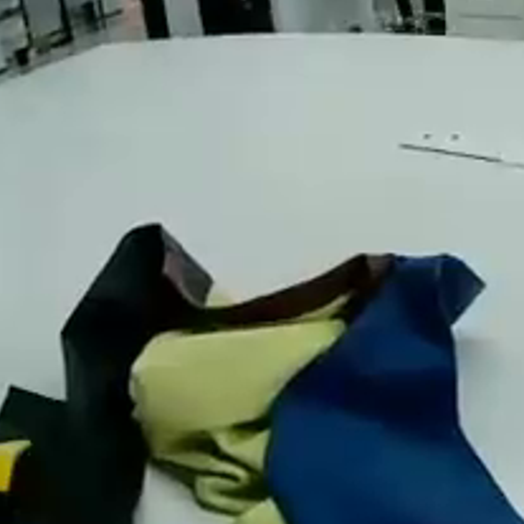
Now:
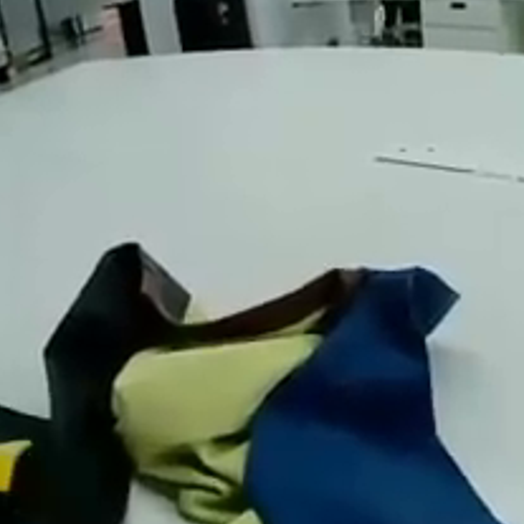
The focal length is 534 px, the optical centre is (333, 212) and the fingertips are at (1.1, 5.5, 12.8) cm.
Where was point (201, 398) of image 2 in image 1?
[220, 384]
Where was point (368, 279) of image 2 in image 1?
[395, 265]
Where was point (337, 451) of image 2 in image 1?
[359, 440]
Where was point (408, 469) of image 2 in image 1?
[430, 460]
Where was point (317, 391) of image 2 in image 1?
[340, 378]
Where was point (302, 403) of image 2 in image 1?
[324, 391]
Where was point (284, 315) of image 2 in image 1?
[309, 299]
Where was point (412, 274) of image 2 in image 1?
[440, 261]
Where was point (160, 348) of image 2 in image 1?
[181, 331]
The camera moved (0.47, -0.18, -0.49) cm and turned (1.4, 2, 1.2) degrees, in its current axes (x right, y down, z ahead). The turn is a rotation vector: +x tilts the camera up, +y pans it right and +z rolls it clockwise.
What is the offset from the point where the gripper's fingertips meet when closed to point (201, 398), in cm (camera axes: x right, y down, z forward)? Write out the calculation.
Match in image 1: (220, 384)
Lens distortion: too large to triangulate
Depth ≈ 26.3 cm
Right of the camera ≈ -7.0 cm
Down from the camera ≈ 9.8 cm
Offset = (right, down, depth) − fingertips = (-7.0, 9.8, 26.3) − (1.1, 5.5, 12.8) = (-8.1, 4.3, 13.5) cm
Would closing now pinch that exact spot? no
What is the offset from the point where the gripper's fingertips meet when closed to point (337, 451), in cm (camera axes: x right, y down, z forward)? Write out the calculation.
Match in image 1: (359, 440)
Lens distortion: too large to triangulate
Depth ≈ 25.3 cm
Right of the camera ≈ 0.2 cm
Down from the camera ≈ 12.2 cm
Offset = (right, down, depth) − fingertips = (0.2, 12.2, 25.3) − (1.1, 5.5, 12.8) = (-0.9, 6.7, 12.5) cm
Would closing now pinch that exact spot? no
